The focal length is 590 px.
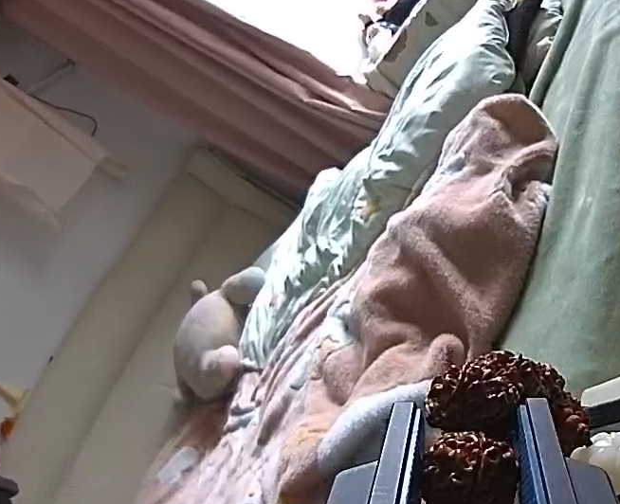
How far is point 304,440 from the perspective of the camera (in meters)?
0.445

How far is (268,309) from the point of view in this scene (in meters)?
1.511

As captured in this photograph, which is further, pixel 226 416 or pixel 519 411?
pixel 226 416

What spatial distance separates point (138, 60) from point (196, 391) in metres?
1.401

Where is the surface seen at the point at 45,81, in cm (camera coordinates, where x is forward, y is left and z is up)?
(262.6, 136.0, 82.4)

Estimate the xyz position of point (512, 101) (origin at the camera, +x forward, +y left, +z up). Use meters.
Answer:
(0.620, -0.224, 0.173)

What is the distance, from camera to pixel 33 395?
2.089 meters

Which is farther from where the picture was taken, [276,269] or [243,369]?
[276,269]

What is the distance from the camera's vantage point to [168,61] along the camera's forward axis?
7.446ft

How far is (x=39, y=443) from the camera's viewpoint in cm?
200.5

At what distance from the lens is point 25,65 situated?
8.561 ft

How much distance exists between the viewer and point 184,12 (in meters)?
2.095

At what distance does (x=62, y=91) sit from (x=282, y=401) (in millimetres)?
2504

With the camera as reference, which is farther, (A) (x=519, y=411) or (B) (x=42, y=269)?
(B) (x=42, y=269)

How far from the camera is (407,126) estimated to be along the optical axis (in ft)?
2.997

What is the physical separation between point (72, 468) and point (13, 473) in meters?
0.263

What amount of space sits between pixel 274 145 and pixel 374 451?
6.817 ft

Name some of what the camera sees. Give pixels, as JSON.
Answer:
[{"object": "brown rough-bead bracelet", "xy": [471, 463]}]
